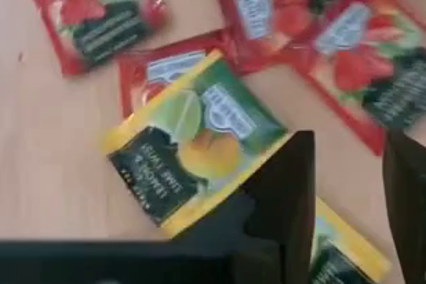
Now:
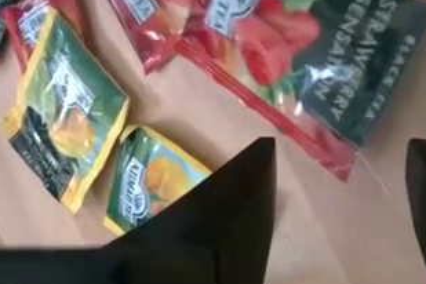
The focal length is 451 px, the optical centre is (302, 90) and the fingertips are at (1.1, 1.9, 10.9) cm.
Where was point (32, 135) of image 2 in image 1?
[144, 154]
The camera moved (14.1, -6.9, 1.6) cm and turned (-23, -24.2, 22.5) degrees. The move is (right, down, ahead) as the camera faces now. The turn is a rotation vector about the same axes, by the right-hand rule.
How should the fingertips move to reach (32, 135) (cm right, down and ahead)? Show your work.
Match in image 1: (144, 154)
Lens distortion: small
With the camera's turn undone = (144, 154) rotated by (23, 24.2, -22.5) degrees = (337, -10)
Parallax in x = 337 - 32 = 305 px
Pixels from centre = 337 - 302 = 35 px
Depth = (focal length * move right - pixels from centre * move ahead) / parallax = (451 * 14.1 - 35 * 1.6) / 305 = (6359.1 - 56) / 305 = 6303.1 / 305 = 20.7 cm
Right of the camera = (x - centre x) * depth / focal length = (32 - 302) * 20.7 / 451 = -12.4 cm
Down from the camera = (y - centre y) * depth / focal length = (135 - 90) * 20.7 / 451 = 2.1 cm
Offset = (right, down, depth) - fingertips = (-12.4, 2.1, 20.7) - (1.1, 1.9, 10.9) = (-13.5, 0.2, 9.8) cm
Would closing now pinch that exact spot? no
